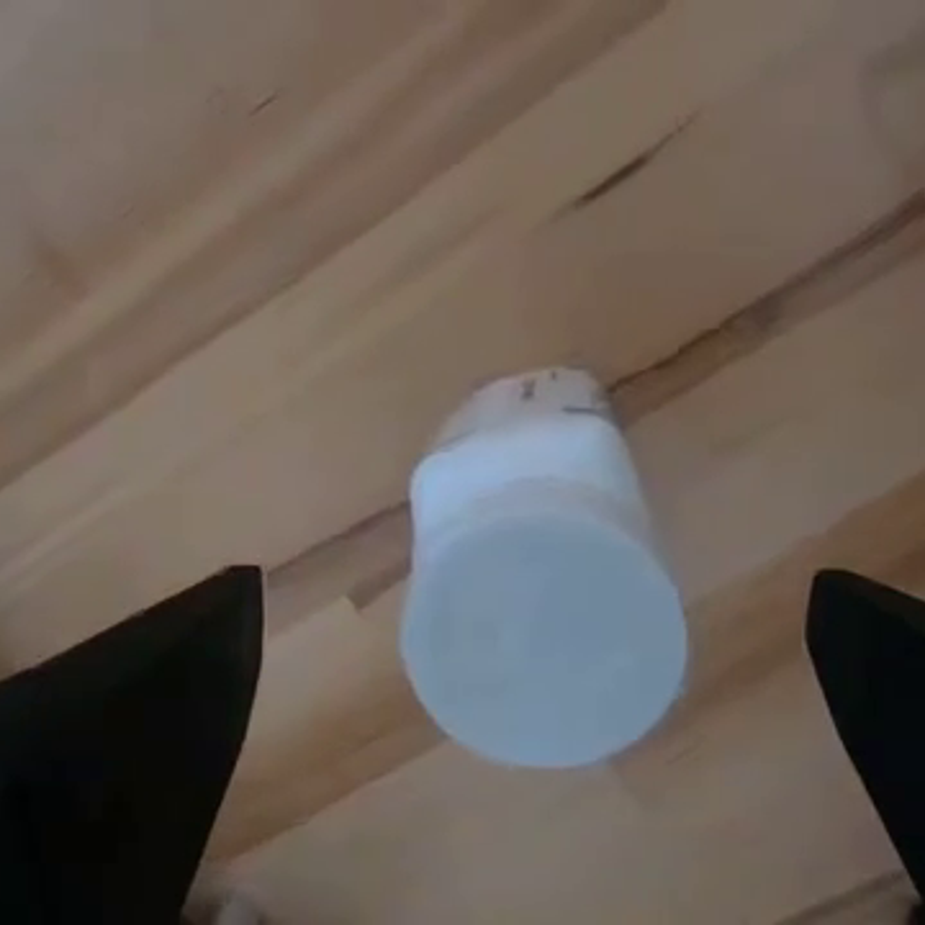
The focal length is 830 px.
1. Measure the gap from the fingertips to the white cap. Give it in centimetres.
0.2 cm
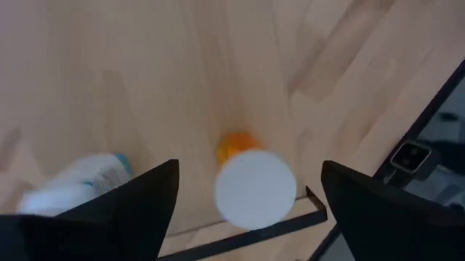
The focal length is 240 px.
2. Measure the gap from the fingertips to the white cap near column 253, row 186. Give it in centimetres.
2.1 cm
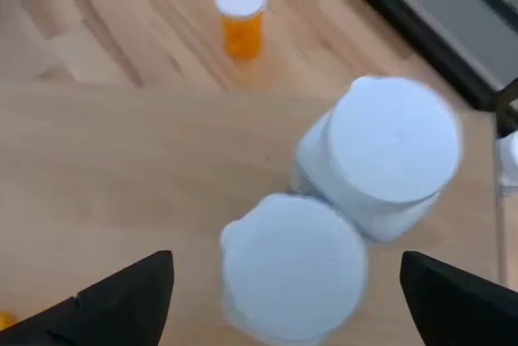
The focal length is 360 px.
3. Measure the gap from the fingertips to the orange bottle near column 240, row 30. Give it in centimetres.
28.0 cm
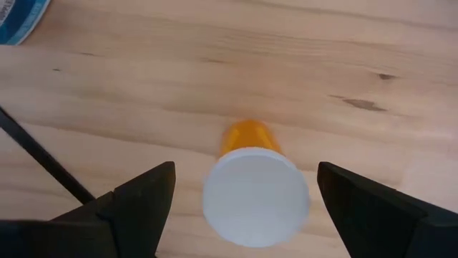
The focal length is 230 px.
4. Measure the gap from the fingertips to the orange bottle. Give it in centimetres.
1.8 cm
